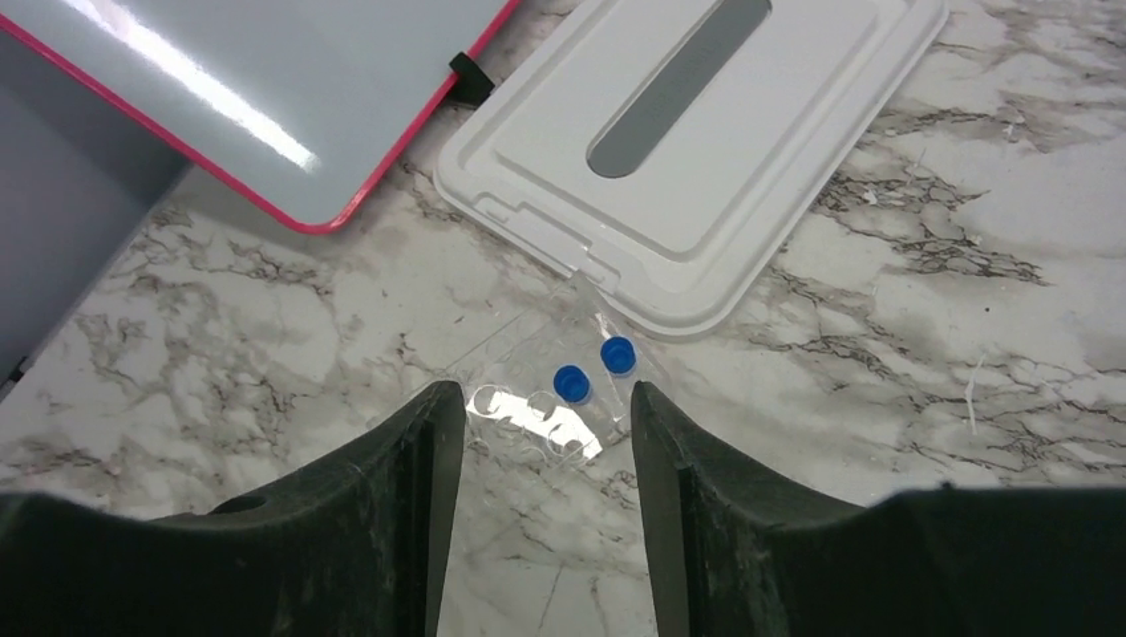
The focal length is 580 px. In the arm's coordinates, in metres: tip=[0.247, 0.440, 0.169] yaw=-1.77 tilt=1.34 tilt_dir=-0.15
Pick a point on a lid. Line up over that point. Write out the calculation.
Lid: at (643, 159)
Spot straight below the gripper: (624, 494)
Offset right in the image ≈ 0.024 m
Offset up in the image ≈ 0.186 m
Image right, in the arm's axes = (cos(yaw), sin(yaw)) = (cos(-1.77), sin(-1.77)) = (-0.198, -0.980)
Image up, in the arm's axes = (-sin(yaw), cos(yaw)) = (0.980, -0.198)
Move = offset right * image right + offset up * image up = 0.024 * (-0.198, -0.980) + 0.186 * (0.980, -0.198) = (0.178, -0.060) m
Target = tip + move = (0.247, 0.440) + (0.178, -0.060) = (0.425, 0.380) m
Distance to move = sqrt(0.178^2 + (-0.060)^2) = 0.188 m
Lined up already (within 0.02 m)? 0.188 >= 0.02, so no
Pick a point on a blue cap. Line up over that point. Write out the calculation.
Blue cap: at (619, 357)
Spot straight below the gripper: (624, 494)
Offset right in the image ≈ 0.011 m
Offset up in the image ≈ 0.037 m
Image right, in the arm's axes = (cos(yaw), sin(yaw)) = (cos(-1.77), sin(-1.77)) = (-0.198, -0.980)
Image up, in the arm's axes = (-sin(yaw), cos(yaw)) = (0.980, -0.198)
Move = offset right * image right + offset up * image up = 0.011 * (-0.198, -0.980) + 0.037 * (0.980, -0.198) = (0.034, -0.018) m
Target = tip + move = (0.247, 0.440) + (0.034, -0.018) = (0.281, 0.422) m
Distance to move = sqrt(0.034^2 + (-0.018)^2) = 0.038 m
Lined up already (within 0.02 m)? 0.038 >= 0.02, so no
